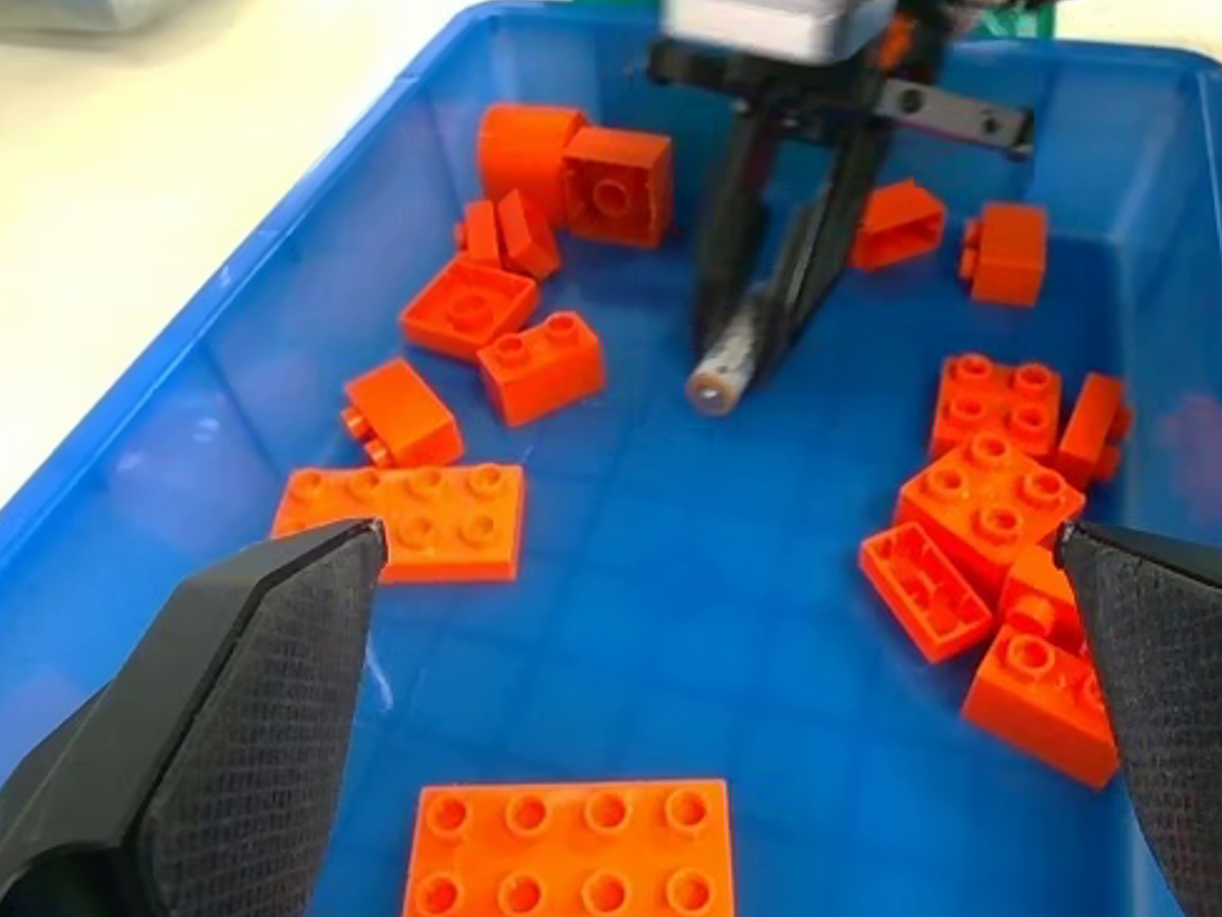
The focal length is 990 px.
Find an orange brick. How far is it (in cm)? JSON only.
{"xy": [587, 868], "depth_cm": 18.3}
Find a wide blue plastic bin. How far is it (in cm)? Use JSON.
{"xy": [952, 908], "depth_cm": 18.4}
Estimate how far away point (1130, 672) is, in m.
0.09
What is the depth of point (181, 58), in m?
0.47
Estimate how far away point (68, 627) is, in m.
0.20
